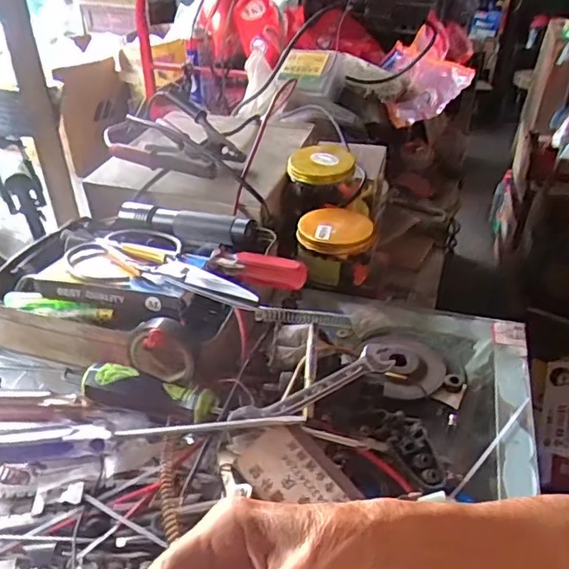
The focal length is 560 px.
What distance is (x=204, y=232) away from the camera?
0.56 m

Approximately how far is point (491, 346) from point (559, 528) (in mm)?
245

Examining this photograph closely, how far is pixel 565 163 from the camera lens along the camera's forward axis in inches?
94.29

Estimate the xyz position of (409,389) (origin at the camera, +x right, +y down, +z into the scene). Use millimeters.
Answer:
(108, 91, 484)

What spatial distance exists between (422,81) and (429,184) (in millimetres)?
215

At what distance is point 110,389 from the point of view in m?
0.43

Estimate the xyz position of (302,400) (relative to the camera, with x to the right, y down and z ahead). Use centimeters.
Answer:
(1.4, 8.9, 43.1)

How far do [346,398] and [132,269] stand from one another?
22.2cm

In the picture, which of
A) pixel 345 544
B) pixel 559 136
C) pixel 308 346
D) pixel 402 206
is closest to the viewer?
pixel 345 544

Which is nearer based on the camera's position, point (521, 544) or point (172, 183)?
point (521, 544)

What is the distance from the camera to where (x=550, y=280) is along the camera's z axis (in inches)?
67.36

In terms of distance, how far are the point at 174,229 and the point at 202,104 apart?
3.168ft

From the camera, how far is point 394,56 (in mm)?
1222

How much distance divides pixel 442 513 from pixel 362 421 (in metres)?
0.15

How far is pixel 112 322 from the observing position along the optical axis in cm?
49.6

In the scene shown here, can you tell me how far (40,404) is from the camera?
0.45 metres

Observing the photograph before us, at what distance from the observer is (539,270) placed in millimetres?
1758

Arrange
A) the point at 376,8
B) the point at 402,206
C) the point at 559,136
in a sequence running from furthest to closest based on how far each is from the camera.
the point at 559,136
the point at 376,8
the point at 402,206

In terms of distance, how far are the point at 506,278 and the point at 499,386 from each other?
4.357ft

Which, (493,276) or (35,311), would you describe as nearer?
(35,311)

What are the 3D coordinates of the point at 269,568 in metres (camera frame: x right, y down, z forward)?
(-0.007, 0.134, 0.265)

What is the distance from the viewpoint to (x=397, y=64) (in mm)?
1189

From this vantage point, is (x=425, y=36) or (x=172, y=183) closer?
(x=172, y=183)
